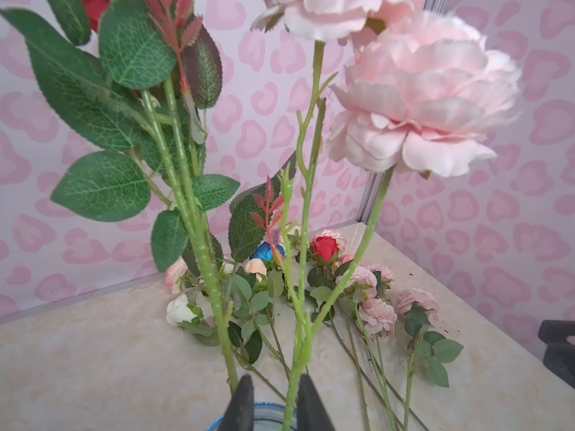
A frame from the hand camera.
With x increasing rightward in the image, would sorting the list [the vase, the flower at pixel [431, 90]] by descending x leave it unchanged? no
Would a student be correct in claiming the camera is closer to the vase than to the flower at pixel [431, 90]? no
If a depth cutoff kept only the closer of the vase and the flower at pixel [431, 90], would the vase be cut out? yes
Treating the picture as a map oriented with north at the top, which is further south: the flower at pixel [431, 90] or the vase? the vase
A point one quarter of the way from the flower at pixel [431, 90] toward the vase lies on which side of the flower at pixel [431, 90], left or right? left
